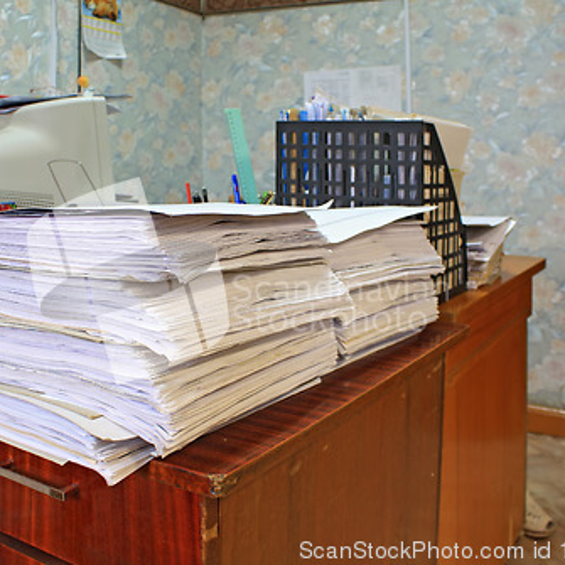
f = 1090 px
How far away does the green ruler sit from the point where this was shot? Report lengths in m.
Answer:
1.61 m
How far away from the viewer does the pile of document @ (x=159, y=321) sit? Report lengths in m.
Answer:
0.97 m
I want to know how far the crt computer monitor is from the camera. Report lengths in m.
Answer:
1.96 m
